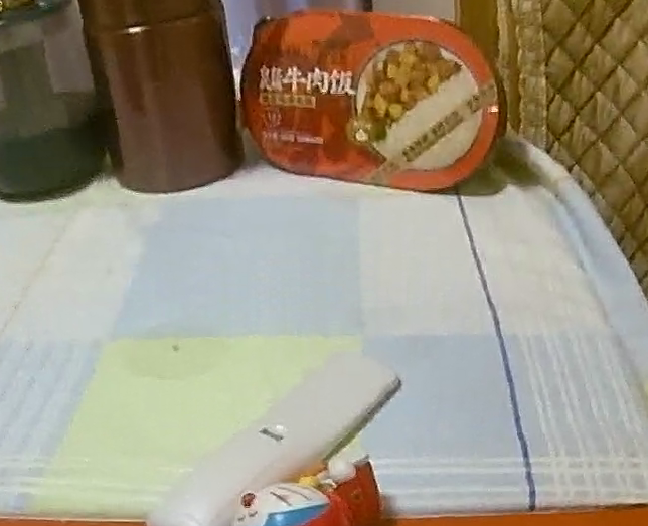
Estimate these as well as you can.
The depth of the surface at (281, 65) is 22.6 inches.
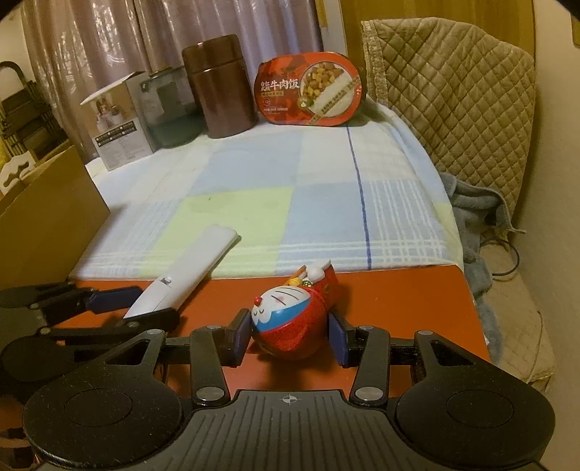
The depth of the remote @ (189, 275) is 8.5 inches.
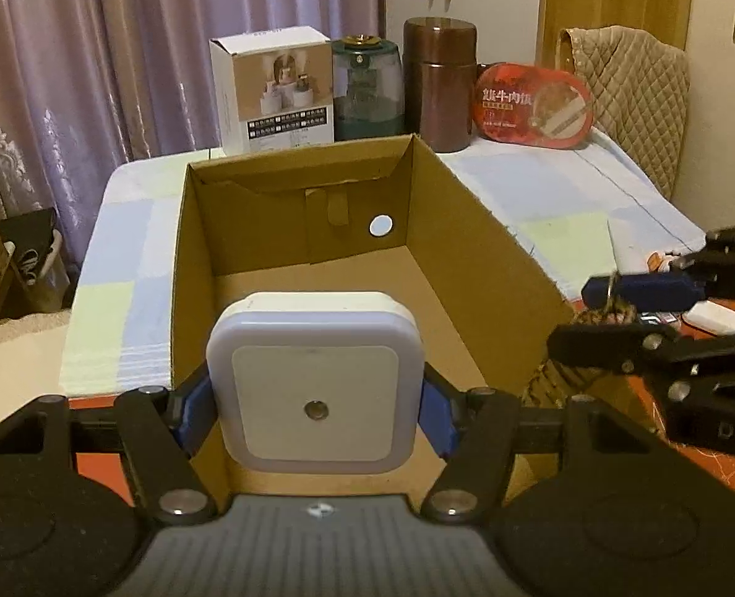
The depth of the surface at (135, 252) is 18.4 inches.
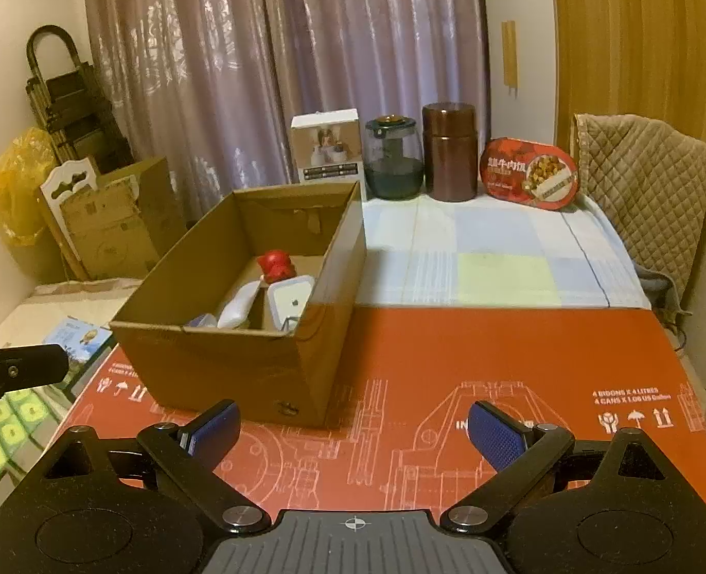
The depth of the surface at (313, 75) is 56.5 inches.
